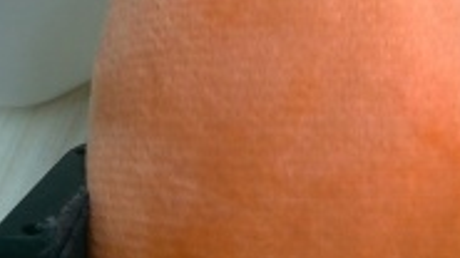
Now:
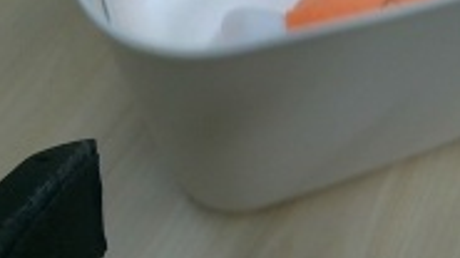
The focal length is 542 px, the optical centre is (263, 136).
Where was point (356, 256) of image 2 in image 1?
hidden
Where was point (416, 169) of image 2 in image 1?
hidden
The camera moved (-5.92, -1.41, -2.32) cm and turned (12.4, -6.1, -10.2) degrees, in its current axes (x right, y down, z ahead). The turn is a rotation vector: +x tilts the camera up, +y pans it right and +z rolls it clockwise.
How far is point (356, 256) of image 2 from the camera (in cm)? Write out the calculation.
In image 1: hidden, so can't triangulate
Depth ≈ 25.6 cm
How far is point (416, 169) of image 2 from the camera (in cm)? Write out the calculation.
In image 1: hidden, so can't triangulate
Depth ≈ 27.5 cm
